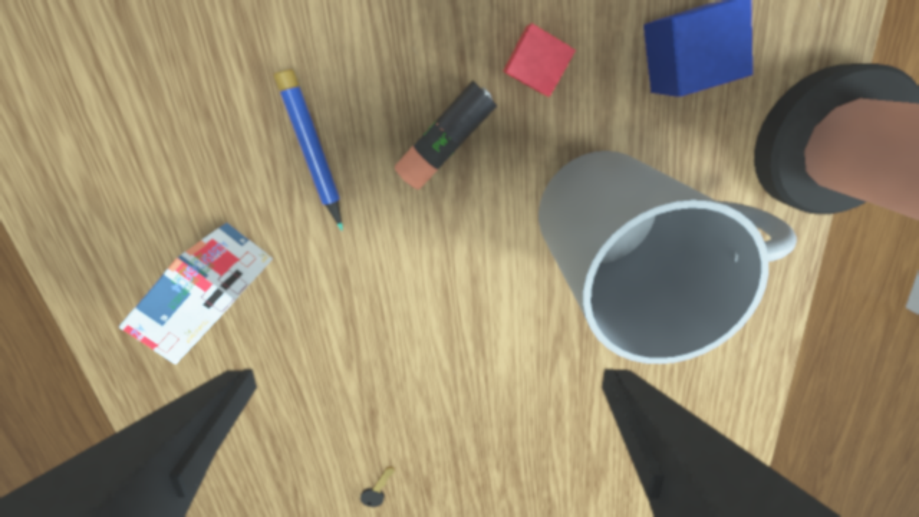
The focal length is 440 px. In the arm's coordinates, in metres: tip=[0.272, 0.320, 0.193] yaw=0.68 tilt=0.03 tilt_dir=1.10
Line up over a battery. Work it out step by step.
Battery: pixel (445, 135)
Spot straight below the gripper: (442, 186)
Gap right in the image ≈ 0.003 m
Gap up in the image ≈ 0.036 m
Image right, in the arm's axes = (cos(yaw), sin(yaw)) = (cos(0.68), sin(0.68)) = (0.778, 0.629)
Image up, in the arm's axes = (-sin(yaw), cos(yaw)) = (-0.629, 0.778)
Move = gap right × image right + gap up × image up = 0.003 × (0.778, 0.629) + 0.036 × (-0.629, 0.778) = (-0.020, 0.030) m
Target = tip + move = (0.272, 0.320) + (-0.020, 0.030) = (0.252, 0.350) m
Length of the move = √((-0.020)² + 0.030²) = 0.036 m
Lined up before the move (within 0.02 m)? 0.036 ≥ 0.02, so no
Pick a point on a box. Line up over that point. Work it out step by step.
Box: pixel (196, 292)
Spot straight below the gripper: (442, 186)
Gap right in the image ≈ -0.140 m
Gap up in the image ≈ -0.044 m
Image right, in the arm's axes = (cos(yaw), sin(yaw)) = (cos(0.68), sin(0.68)) = (0.778, 0.629)
Image up, in the arm's axes = (-sin(yaw), cos(yaw)) = (-0.629, 0.778)
Move = gap right × image right + gap up × image up = -0.140 × (0.778, 0.629) + (-0.044) × (-0.629, 0.778) = (-0.081, -0.122) m
Target = tip + move = (0.272, 0.320) + (-0.081, -0.122) = (0.191, 0.198) m
Length of the move = √((-0.081)² + (-0.122)²) = 0.146 m
Lined up before the move (within 0.02 m)? 0.146 ≥ 0.02, so no
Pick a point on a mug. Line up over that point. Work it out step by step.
Mug: pixel (659, 262)
Spot straight below the gripper: (442, 186)
Gap right in the image ≈ 0.137 m
Gap up in the image ≈ -0.041 m
Image right, in the arm's axes = (cos(yaw), sin(yaw)) = (cos(0.68), sin(0.68)) = (0.778, 0.629)
Image up, in the arm's axes = (-sin(yaw), cos(yaw)) = (-0.629, 0.778)
Move = gap right × image right + gap up × image up = 0.137 × (0.778, 0.629) + (-0.041) × (-0.629, 0.778) = (0.132, 0.054) m
Target = tip + move = (0.272, 0.320) + (0.132, 0.054) = (0.404, 0.374) m
Length of the move = √(0.132² + 0.054²) = 0.143 m
Lined up before the move (within 0.02 m)? 0.143 ≥ 0.02, so no
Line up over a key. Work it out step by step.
Key: pixel (375, 491)
Spot straight below the gripper: (442, 186)
Gap right in the image ≈ -0.067 m
Gap up in the image ≈ -0.280 m
Image right, in the arm's axes = (cos(yaw), sin(yaw)) = (cos(0.68), sin(0.68)) = (0.778, 0.629)
Image up, in the arm's axes = (-sin(yaw), cos(yaw)) = (-0.629, 0.778)
Move = gap right × image right + gap up × image up = -0.067 × (0.778, 0.629) + (-0.280) × (-0.629, 0.778) = (0.124, -0.260) m
Target = tip + move = (0.272, 0.320) + (0.124, -0.260) = (0.396, 0.060) m
Length of the move = √(0.124² + (-0.260)²) = 0.288 m
Lined up before the move (within 0.02 m)? 0.288 ≥ 0.02, so no
